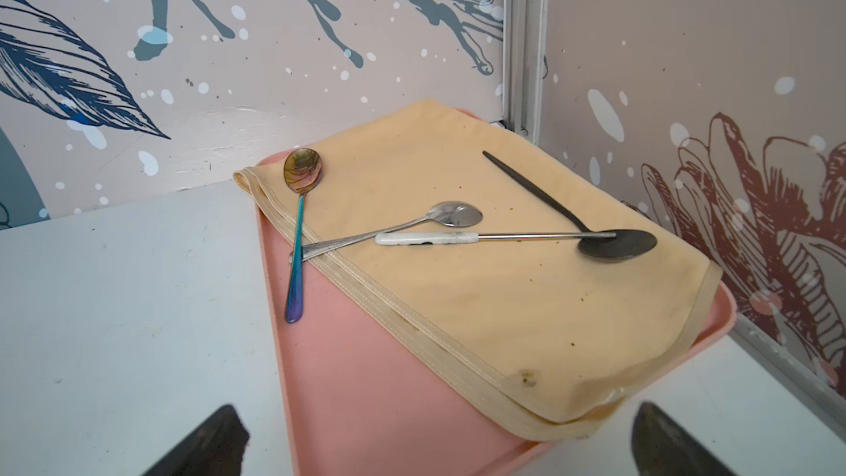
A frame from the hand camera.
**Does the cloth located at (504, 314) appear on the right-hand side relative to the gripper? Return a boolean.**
True

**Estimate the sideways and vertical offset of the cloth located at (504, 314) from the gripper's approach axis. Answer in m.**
It's 0.047 metres right and 0.089 metres down in the gripper's frame.

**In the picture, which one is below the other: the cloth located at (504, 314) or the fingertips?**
The fingertips appear below the cloth located at (504, 314) in the picture.

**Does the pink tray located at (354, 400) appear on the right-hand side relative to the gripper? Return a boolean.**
False

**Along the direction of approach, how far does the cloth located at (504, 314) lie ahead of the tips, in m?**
0.136 metres or so.

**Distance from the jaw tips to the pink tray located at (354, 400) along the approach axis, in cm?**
Approx. 8.6 centimetres.

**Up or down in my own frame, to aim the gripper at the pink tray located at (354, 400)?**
You'd move down.

